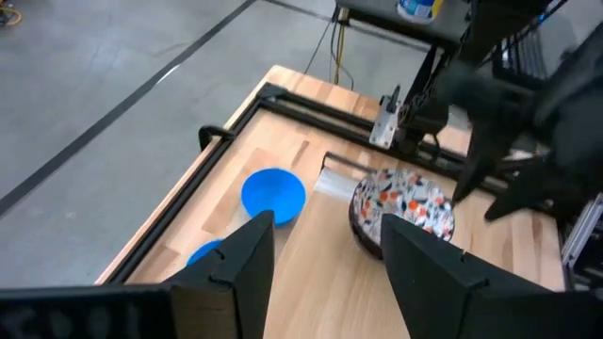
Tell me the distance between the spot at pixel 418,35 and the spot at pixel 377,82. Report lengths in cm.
approximately 147.5cm
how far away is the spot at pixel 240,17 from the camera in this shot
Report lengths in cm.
approximately 275.0cm
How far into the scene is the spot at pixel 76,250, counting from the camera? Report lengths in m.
approximately 1.314m
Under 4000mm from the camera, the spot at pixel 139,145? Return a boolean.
true
